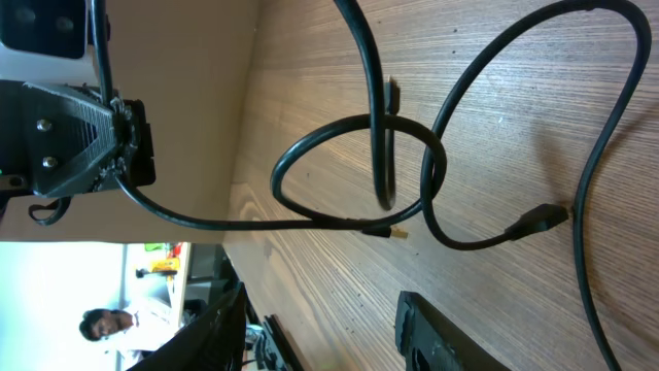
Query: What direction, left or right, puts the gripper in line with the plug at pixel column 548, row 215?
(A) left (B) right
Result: B
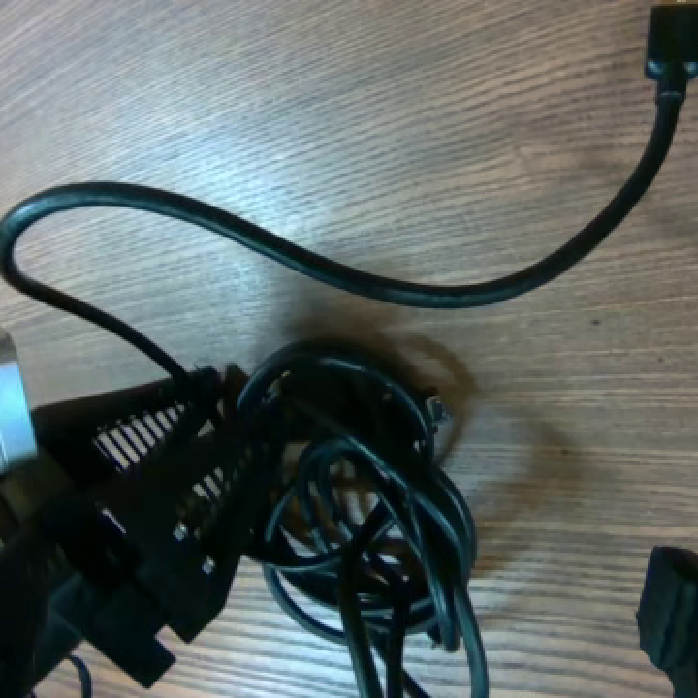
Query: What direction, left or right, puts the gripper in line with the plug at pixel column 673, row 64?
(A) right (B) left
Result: A
